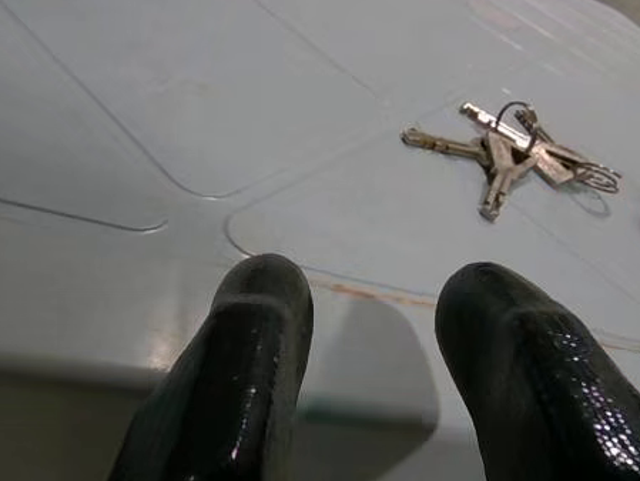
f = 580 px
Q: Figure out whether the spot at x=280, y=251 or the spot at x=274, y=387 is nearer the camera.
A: The spot at x=274, y=387
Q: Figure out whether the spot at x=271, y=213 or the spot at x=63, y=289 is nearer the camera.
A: The spot at x=63, y=289
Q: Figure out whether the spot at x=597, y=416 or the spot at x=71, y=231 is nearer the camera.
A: The spot at x=597, y=416
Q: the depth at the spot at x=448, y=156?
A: 0.223 m
